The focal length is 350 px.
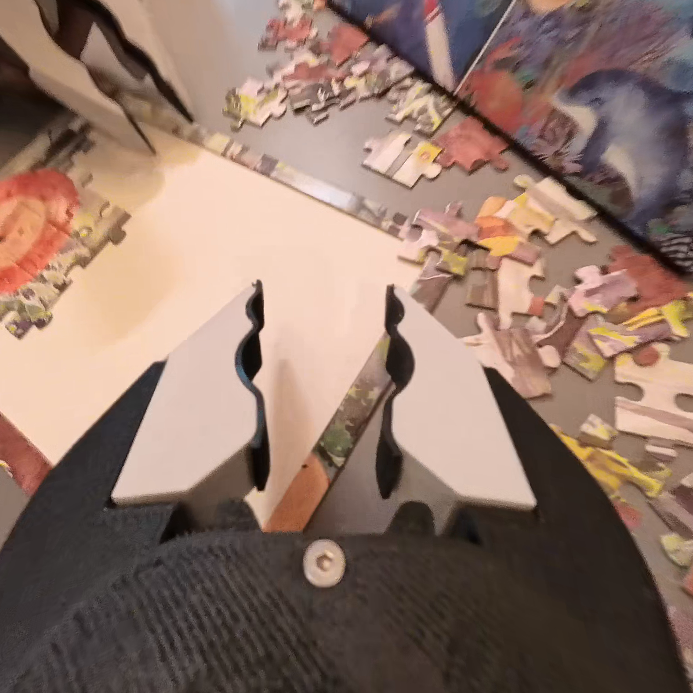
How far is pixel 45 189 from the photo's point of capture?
216 millimetres

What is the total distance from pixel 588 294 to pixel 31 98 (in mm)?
398

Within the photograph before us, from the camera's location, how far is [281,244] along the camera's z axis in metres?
0.192

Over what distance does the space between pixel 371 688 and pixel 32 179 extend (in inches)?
12.57

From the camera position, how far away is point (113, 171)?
0.708 ft

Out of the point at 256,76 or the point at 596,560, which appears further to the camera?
the point at 256,76

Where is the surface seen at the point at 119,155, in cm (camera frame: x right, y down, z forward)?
(-15.4, -13.0, 21.9)

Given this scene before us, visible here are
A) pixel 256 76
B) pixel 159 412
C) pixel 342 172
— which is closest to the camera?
pixel 159 412

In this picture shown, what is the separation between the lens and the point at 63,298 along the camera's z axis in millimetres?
192

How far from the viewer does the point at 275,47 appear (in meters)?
0.237

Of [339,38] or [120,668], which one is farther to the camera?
[339,38]

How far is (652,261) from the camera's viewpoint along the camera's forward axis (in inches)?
6.80

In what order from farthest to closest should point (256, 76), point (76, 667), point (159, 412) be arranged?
1. point (256, 76)
2. point (159, 412)
3. point (76, 667)

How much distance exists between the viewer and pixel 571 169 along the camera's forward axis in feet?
0.587

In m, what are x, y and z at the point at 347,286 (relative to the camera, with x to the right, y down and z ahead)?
(-0.001, -0.033, 0.182)

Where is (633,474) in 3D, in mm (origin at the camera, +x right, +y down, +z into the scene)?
(111, 48, 151)

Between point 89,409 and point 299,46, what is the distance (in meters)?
0.272

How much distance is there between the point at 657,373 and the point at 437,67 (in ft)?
0.658

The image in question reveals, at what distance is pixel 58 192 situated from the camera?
0.703 feet

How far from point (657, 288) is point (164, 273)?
0.247m

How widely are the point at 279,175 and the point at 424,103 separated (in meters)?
0.100

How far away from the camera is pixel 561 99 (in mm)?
172

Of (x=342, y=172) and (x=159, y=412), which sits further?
(x=342, y=172)
